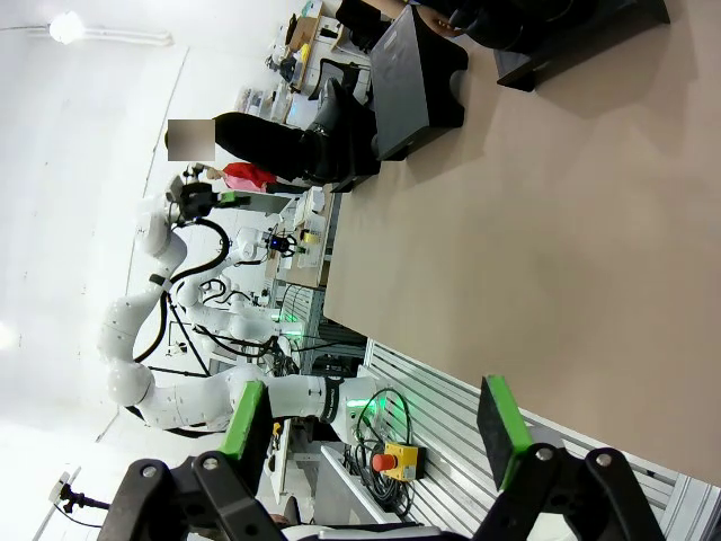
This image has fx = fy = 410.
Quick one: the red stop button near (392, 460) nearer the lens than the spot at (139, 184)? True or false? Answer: True.
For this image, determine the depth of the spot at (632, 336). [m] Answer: Approx. 0.29 meters.
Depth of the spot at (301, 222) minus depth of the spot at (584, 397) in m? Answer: Approx. 2.20 meters.
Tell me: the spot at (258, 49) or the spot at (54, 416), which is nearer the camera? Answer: The spot at (54, 416).
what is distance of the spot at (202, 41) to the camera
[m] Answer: Approx. 4.87 meters.
